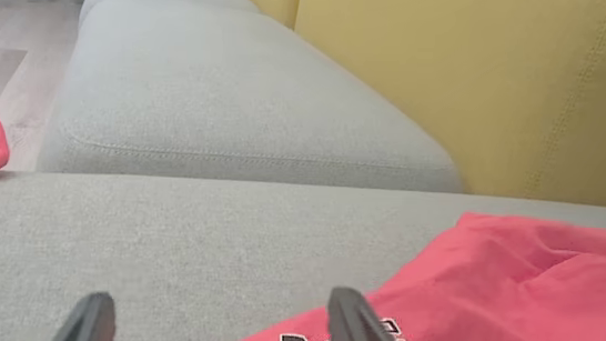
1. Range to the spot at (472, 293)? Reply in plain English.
In this image, the depth of the spot at (472, 293) is roughly 29.5 centimetres.
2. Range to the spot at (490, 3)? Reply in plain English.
In this image, the depth of the spot at (490, 3) is roughly 84.9 centimetres.
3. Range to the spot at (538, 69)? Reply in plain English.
In this image, the depth of the spot at (538, 69) is roughly 74.3 centimetres.
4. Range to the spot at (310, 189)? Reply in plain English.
In this image, the depth of the spot at (310, 189) is roughly 49.8 centimetres.
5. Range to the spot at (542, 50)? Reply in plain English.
In this image, the depth of the spot at (542, 50) is roughly 74.2 centimetres.
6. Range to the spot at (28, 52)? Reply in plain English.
In this image, the depth of the spot at (28, 52) is roughly 218.9 centimetres.
